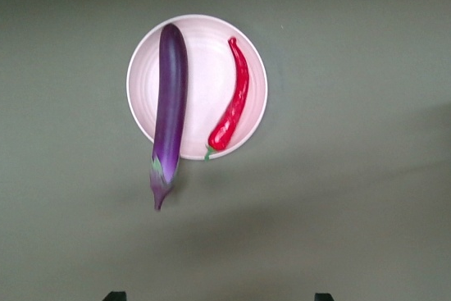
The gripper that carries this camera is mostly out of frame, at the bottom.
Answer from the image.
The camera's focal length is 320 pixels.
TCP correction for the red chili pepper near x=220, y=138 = left: 22 millimeters, up: 95 millimeters
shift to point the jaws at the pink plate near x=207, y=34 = left: 39 millimeters, up: 243 millimeters
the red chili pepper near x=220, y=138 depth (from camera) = 456 millimeters
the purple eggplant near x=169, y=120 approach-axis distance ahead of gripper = 275 millimeters
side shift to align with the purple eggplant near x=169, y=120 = left: 88 millimeters
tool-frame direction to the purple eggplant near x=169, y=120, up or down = up
